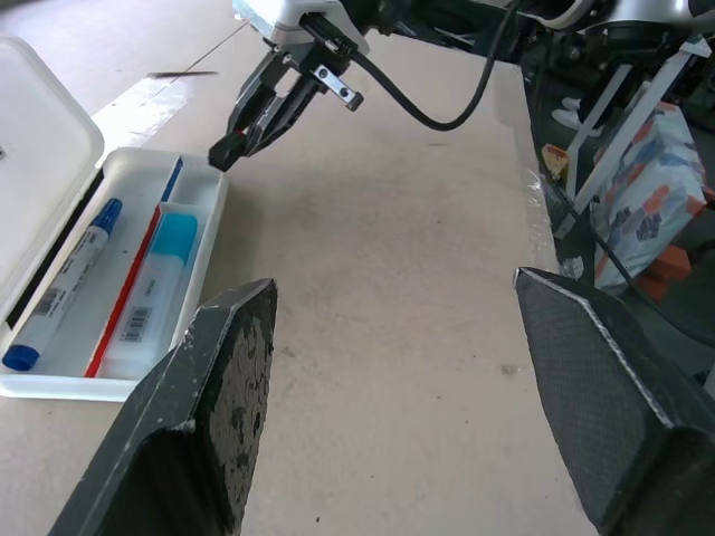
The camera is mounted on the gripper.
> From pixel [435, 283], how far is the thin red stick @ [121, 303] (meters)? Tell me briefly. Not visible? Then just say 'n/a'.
distance from pixel [435, 283] to the thin red stick @ [121, 303] is roughly 0.190 m
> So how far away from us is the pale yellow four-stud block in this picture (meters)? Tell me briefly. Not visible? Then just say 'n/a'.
n/a
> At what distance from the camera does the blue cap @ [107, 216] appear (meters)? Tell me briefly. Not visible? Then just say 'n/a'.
The blue cap @ [107, 216] lies at roughly 0.284 m from the camera.
